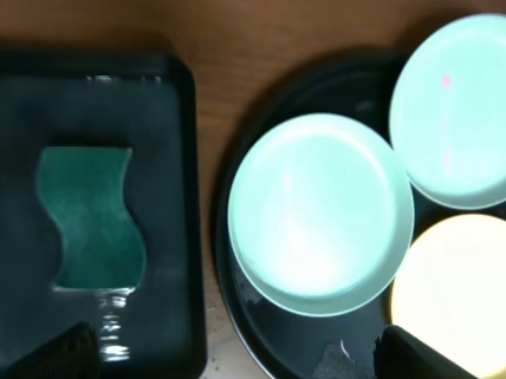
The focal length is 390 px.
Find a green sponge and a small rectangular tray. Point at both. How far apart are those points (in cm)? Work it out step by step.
Green sponge: at (82, 171), depth ≈ 29.9 cm
Small rectangular tray: at (24, 100), depth ≈ 31.6 cm
Offset in the image plane ≈ 8.2 cm
Depth offset = 31.6 - 29.9 = 1.7 cm
Total distance = sqrt(offset in the image plane^2 + depth offset^2) = sqrt(8.2^2 + 1.7^2) = 8.4 cm
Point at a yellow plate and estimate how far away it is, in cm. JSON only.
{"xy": [475, 302], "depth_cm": 40.3}
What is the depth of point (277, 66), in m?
0.369
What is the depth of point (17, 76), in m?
0.313
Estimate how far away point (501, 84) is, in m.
0.387
